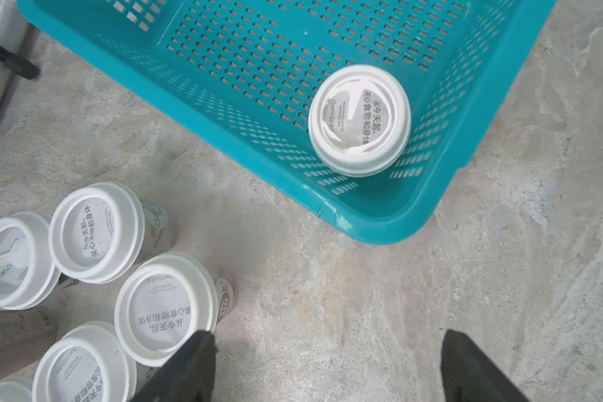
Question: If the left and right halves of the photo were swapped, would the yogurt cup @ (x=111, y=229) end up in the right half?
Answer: yes

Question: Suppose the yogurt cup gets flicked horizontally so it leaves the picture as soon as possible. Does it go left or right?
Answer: left

